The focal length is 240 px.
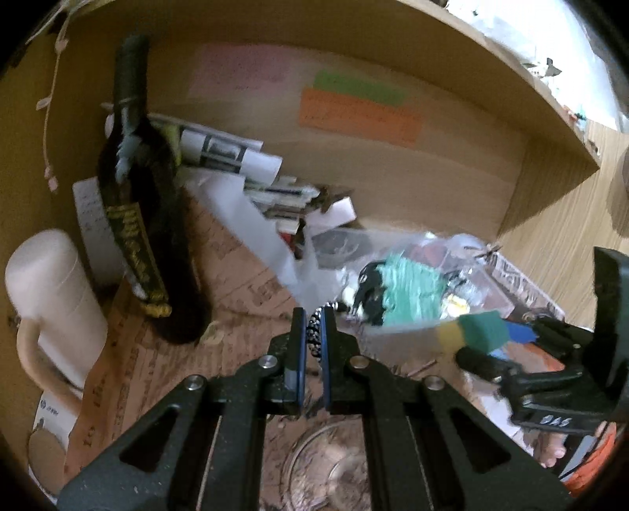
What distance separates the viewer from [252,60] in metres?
0.261

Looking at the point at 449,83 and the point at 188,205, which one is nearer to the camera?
the point at 188,205

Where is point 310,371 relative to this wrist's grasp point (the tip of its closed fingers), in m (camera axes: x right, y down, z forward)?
(-0.003, 0.080, 0.088)

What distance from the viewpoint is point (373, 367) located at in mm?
74

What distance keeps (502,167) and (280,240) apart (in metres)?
0.506

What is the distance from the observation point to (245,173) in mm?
242

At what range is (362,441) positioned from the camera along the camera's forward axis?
0.523 ft

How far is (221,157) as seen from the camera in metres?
0.224

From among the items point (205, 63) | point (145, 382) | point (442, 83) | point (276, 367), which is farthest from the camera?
point (442, 83)

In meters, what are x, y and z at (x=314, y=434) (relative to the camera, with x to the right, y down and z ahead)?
(0.000, 0.151, 0.162)

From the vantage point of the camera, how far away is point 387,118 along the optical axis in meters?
0.336

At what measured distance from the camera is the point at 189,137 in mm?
202

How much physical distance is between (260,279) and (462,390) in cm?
25.9

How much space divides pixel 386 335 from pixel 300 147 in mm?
298

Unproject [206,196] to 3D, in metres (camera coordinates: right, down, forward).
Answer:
(-0.104, -0.056, 0.213)

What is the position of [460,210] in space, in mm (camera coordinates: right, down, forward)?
(315, -94, 449)

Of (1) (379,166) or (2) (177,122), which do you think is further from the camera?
(1) (379,166)

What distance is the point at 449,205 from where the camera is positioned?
0.440 metres

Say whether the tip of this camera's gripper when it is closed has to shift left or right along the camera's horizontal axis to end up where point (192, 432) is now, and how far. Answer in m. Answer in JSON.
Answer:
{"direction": "left", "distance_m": 0.034}

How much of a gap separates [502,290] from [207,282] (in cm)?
53.6

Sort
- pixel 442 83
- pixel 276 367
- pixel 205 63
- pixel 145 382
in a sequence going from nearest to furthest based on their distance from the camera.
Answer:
pixel 276 367 → pixel 145 382 → pixel 205 63 → pixel 442 83

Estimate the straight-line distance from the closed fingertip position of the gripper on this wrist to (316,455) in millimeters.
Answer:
128

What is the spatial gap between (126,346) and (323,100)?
41.2 cm

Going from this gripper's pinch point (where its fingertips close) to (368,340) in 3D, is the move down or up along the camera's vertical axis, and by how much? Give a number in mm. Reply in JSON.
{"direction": "down", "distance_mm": 36}

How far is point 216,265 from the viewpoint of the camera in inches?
9.48

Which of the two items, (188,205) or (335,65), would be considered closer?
(188,205)

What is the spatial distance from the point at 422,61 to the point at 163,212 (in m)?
0.362
